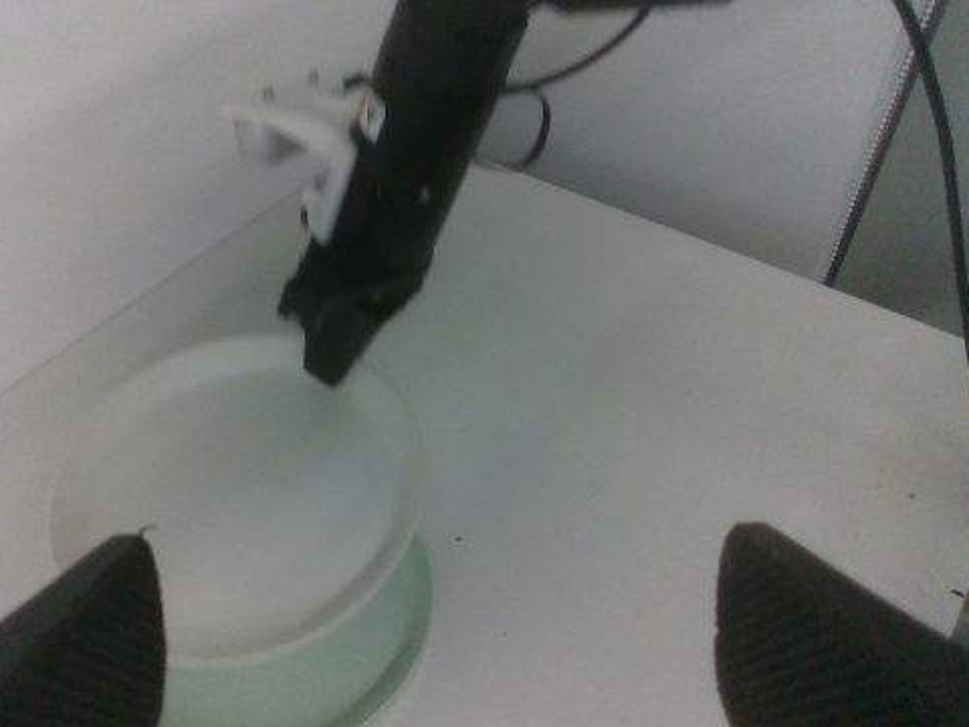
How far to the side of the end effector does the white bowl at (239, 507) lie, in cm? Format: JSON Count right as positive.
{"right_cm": -9.5}
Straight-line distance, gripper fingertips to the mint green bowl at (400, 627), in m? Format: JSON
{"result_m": 0.443}
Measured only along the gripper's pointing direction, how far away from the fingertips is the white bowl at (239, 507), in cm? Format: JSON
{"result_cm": 33.3}
